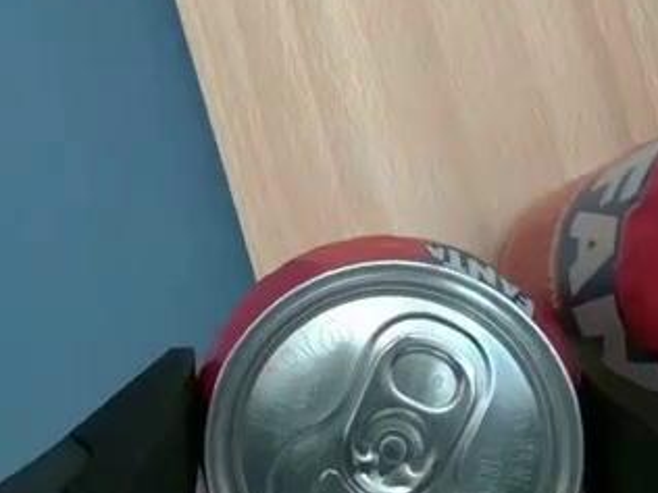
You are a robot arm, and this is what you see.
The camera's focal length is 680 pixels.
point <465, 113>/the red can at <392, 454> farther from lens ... point <465, 113>
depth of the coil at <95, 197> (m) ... no coil visible
